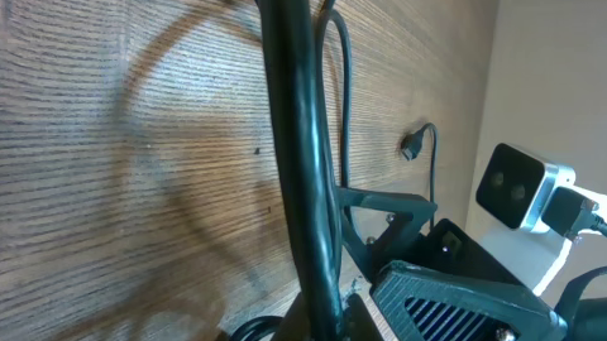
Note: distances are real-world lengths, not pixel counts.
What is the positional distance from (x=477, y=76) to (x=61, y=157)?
0.773m

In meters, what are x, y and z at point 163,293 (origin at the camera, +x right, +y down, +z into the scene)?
(-0.059, 0.052, 0.179)

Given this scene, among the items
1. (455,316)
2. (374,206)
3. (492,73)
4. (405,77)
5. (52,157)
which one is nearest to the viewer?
(52,157)

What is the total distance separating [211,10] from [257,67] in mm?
39

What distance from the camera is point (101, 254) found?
0.495ft

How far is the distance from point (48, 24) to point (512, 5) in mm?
966

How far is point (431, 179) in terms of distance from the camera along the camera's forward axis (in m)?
0.563

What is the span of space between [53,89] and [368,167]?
0.871ft

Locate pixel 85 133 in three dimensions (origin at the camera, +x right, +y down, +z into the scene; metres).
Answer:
(-0.071, -0.012, 0.139)

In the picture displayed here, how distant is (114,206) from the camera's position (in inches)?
5.99

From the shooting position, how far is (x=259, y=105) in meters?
0.214

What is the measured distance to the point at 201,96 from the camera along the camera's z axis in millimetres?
179

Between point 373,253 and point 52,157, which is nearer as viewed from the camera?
point 52,157

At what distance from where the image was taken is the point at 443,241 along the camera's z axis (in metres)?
0.256

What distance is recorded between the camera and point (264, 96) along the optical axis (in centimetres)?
21.6

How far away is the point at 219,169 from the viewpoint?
19.6 cm

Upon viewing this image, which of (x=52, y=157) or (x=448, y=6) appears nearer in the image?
(x=52, y=157)

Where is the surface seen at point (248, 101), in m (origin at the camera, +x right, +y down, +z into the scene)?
(-0.027, -0.034, 0.205)

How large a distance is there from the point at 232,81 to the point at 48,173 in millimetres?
88

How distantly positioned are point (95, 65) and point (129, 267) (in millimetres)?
75

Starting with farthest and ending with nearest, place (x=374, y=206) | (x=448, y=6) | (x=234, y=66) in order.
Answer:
(x=448, y=6), (x=374, y=206), (x=234, y=66)

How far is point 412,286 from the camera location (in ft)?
0.544
